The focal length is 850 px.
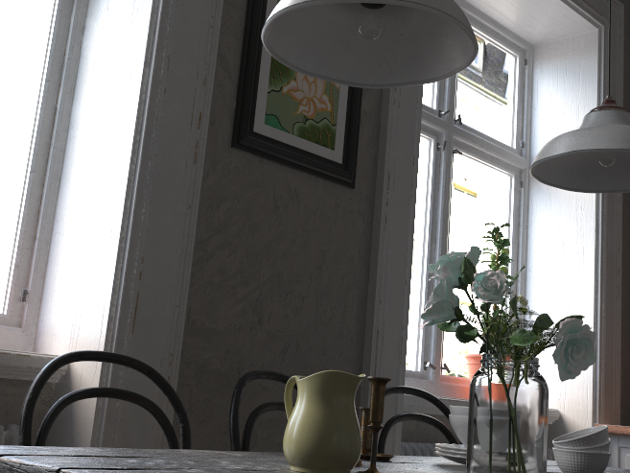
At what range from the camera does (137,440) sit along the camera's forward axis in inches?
84.0

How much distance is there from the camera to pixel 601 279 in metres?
3.94

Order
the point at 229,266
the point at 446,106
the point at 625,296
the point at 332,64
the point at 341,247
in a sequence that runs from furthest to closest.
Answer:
the point at 625,296, the point at 446,106, the point at 341,247, the point at 229,266, the point at 332,64

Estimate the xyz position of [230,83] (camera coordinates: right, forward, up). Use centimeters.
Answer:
(-25, 247, 45)

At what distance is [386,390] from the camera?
260 centimetres

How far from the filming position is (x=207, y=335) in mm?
2347

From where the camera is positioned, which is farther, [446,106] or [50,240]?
[446,106]

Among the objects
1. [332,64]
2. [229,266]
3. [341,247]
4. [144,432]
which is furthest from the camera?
[341,247]

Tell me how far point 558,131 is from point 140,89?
8.54 ft

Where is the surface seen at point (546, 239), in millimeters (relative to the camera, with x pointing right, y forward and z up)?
(1136, 4160, -14)

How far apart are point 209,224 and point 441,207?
5.37 feet

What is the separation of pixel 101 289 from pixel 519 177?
2.67m

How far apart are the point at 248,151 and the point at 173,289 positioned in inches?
19.4

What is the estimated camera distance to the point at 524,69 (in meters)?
4.40

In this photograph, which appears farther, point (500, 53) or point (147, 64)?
point (500, 53)

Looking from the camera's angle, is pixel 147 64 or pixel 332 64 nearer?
pixel 332 64

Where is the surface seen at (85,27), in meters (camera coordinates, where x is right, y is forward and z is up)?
(-0.69, 2.55, 0.63)

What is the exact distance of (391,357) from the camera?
284 cm

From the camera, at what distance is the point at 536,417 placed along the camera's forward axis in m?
1.40

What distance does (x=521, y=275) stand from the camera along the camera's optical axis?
419 cm

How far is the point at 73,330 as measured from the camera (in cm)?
224

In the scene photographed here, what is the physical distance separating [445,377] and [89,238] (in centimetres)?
196

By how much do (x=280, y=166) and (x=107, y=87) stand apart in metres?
0.56
